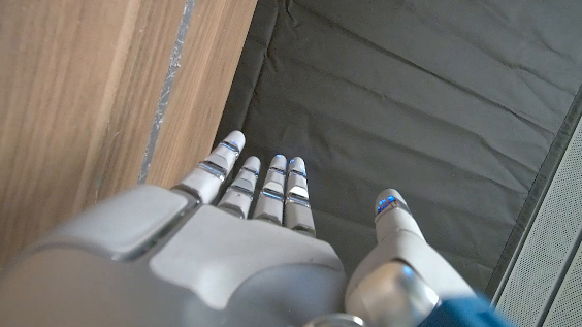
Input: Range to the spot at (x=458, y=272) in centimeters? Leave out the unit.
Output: 58.8
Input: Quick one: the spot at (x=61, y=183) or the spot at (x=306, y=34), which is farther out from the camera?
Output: spot at (x=306, y=34)
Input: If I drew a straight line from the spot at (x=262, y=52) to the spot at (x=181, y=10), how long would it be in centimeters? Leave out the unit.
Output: 28.2
